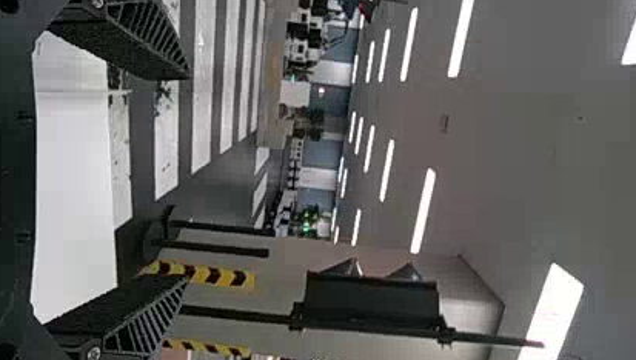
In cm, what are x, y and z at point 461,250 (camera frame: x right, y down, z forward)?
(140.7, 69.0, 329.1)

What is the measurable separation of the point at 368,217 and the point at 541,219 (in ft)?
18.355

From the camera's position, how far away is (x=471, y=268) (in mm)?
3046

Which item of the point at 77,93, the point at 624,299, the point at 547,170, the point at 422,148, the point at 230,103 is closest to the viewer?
the point at 77,93

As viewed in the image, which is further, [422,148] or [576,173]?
[422,148]

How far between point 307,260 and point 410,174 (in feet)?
9.452

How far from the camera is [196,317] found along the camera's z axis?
100.91 inches

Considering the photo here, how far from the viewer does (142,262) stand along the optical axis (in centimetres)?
240.4

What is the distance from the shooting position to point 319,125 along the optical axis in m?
14.820

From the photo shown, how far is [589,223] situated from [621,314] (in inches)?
18.64

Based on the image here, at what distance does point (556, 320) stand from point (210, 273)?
227.9cm

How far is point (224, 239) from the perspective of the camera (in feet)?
10.454

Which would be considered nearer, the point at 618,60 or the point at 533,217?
the point at 618,60

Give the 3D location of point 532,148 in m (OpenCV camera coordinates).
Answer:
(1.555, -0.230, 2.420)

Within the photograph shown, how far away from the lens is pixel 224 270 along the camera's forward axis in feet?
8.172

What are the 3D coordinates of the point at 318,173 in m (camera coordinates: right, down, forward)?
(-0.008, -0.327, 15.657)

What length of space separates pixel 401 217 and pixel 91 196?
5.139 m

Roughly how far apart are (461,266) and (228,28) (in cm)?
352.1

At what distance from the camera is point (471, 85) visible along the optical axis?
3.485 m

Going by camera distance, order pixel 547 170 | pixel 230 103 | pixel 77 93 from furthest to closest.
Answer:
1. pixel 230 103
2. pixel 547 170
3. pixel 77 93

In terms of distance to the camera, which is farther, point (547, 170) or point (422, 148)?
point (422, 148)

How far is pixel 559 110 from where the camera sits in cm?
218.5

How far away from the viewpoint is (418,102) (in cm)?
522.3
